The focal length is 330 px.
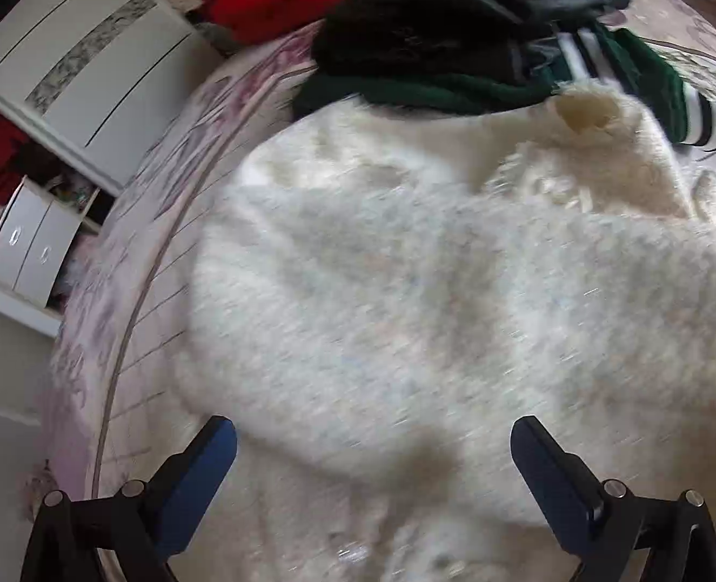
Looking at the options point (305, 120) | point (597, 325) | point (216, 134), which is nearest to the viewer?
point (597, 325)

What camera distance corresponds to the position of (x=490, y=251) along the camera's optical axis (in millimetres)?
162

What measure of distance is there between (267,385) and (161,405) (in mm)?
177

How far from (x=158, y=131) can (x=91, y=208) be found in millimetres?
474

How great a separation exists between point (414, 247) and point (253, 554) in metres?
0.208

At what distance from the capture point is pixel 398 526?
0.136 m

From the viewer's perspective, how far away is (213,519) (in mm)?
177

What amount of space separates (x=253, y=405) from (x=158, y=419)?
0.171 m

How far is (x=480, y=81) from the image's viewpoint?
191 mm

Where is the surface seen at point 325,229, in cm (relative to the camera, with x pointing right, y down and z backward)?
(-2.1, -3.9, -21.2)

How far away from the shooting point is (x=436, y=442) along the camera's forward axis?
0.136m

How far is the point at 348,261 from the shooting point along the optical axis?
0.195m

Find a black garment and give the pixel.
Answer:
[440, 24]

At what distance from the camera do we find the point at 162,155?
68.4 cm

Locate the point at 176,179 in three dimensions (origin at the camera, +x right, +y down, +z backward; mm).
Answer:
(-328, -211, -527)

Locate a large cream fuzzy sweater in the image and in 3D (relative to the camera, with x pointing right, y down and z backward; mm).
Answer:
(424, 299), at (33, 4, -166)

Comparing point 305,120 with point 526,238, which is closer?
point 526,238

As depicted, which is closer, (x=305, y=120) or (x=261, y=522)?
(x=261, y=522)

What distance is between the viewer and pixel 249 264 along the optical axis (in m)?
0.221
